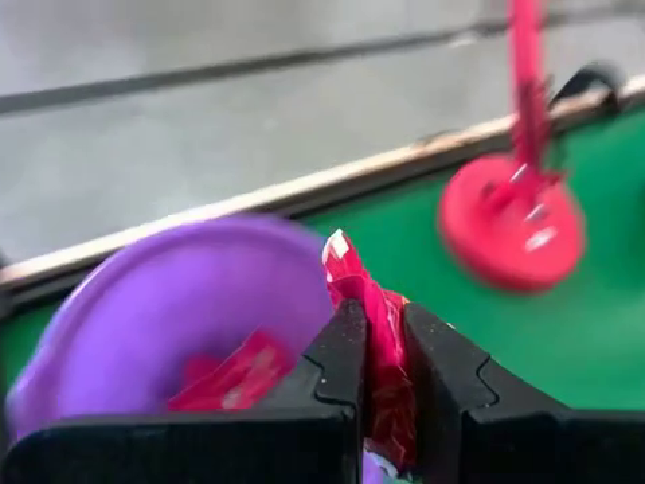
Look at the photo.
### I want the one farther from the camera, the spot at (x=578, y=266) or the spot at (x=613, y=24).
spot at (x=613, y=24)

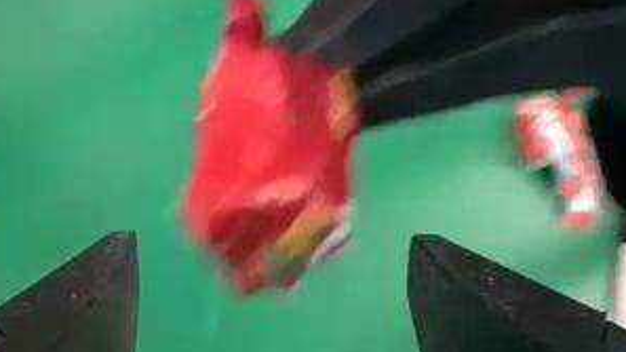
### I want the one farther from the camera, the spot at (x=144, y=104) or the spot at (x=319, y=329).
spot at (x=319, y=329)

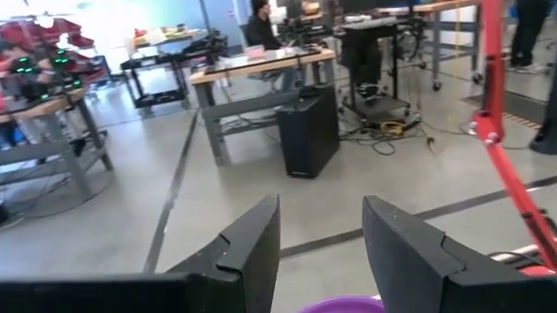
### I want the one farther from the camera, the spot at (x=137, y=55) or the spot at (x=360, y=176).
spot at (x=137, y=55)

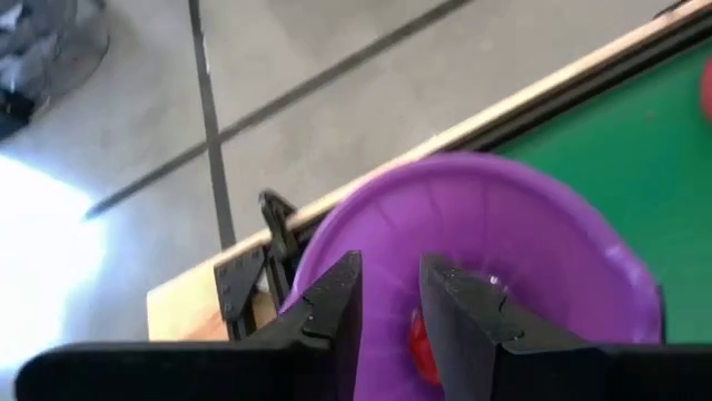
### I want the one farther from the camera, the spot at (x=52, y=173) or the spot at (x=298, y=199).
spot at (x=52, y=173)

